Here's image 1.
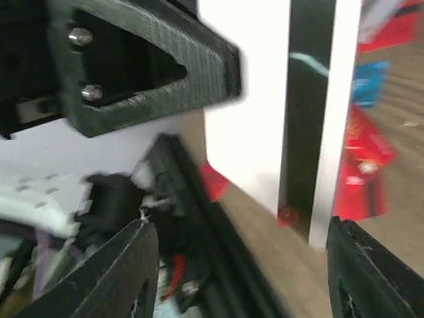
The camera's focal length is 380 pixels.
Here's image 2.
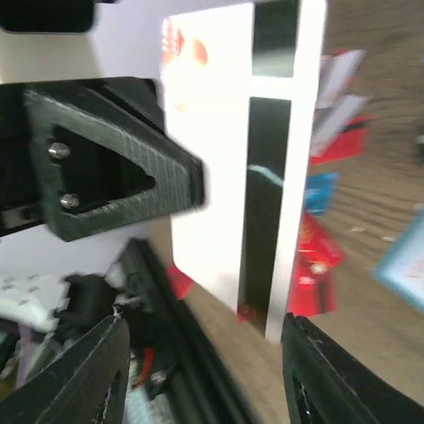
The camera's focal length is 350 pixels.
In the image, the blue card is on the right.
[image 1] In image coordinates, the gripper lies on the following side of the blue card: left.
